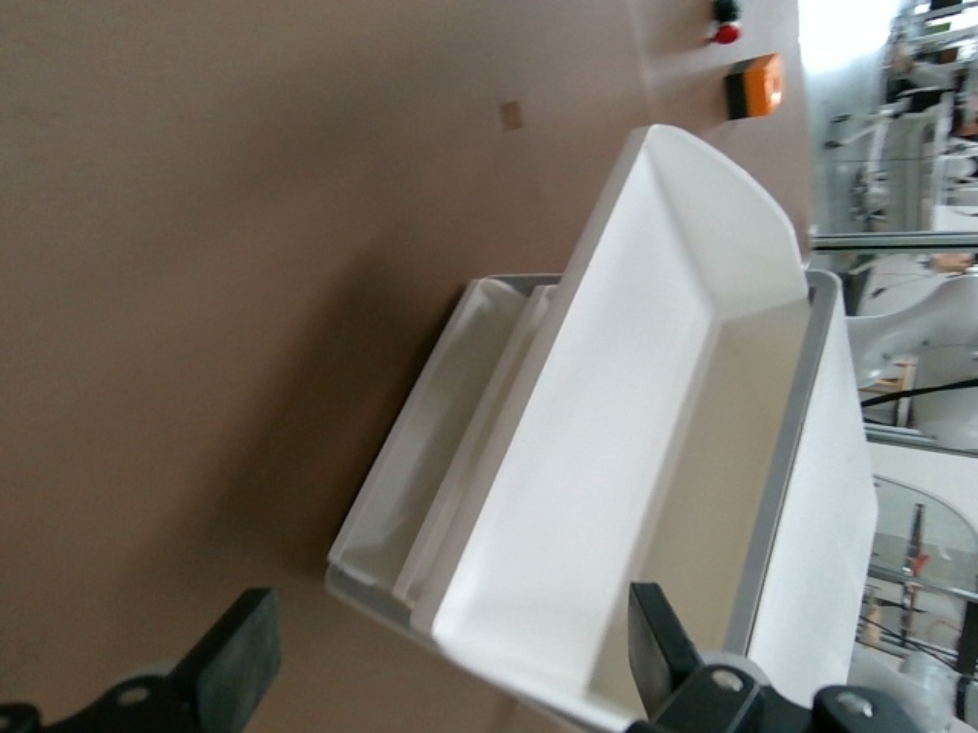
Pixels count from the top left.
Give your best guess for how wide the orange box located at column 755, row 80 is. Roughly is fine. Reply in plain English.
I'd estimate 83 millimeters.

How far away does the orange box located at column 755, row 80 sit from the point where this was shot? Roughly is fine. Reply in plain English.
Estimated at 890 millimeters.

